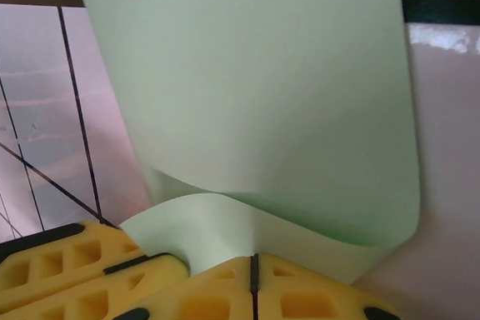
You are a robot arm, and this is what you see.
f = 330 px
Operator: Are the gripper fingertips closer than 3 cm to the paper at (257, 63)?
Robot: no
